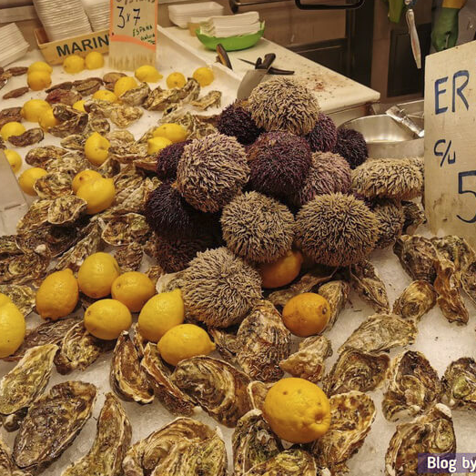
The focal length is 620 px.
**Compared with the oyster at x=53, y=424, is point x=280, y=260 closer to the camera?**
no

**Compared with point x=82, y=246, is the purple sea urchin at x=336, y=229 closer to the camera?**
yes

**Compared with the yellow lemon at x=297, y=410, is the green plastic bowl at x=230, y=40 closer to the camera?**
no

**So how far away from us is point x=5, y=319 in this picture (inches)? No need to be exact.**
27 inches

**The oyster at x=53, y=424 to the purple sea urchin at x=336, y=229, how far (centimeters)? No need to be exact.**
36 centimeters

